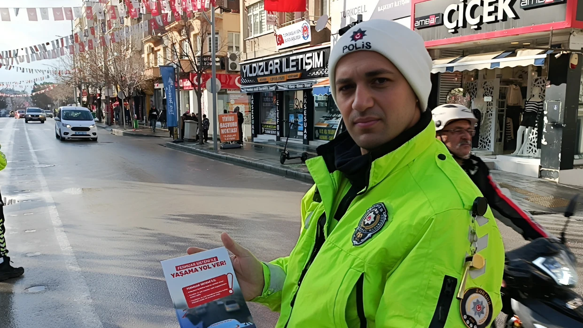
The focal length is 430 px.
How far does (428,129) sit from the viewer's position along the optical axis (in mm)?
1289

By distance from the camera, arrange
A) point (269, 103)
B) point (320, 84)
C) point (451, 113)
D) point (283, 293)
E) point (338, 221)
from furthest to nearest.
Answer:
point (269, 103) → point (320, 84) → point (451, 113) → point (283, 293) → point (338, 221)

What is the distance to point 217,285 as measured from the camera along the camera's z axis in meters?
1.41

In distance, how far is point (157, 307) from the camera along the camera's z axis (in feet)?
12.7

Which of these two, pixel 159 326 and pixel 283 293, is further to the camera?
pixel 159 326

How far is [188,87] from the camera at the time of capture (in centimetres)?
3192

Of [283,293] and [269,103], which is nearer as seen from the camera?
[283,293]

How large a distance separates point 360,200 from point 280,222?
5.57 metres

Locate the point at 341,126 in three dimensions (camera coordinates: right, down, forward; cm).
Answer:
(31, -23, 269)

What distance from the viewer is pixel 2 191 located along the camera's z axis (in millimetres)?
9010

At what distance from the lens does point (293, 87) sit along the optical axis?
18.8 meters

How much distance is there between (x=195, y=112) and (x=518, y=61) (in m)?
26.1

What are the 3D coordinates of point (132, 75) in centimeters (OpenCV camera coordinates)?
(-1313, -728, 3570)

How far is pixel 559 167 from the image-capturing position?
9.75 m

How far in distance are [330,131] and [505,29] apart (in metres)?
8.32

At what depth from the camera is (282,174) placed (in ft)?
39.3

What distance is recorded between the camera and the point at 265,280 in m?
1.68

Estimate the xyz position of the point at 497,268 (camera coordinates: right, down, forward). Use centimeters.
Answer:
(55, 28, 115)

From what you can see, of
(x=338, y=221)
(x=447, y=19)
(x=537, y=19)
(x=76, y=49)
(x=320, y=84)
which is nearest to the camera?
(x=338, y=221)

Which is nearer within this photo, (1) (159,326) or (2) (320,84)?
(1) (159,326)

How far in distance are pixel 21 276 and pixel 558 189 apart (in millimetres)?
9681

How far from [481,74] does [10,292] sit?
12849mm

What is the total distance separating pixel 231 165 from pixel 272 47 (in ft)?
30.1
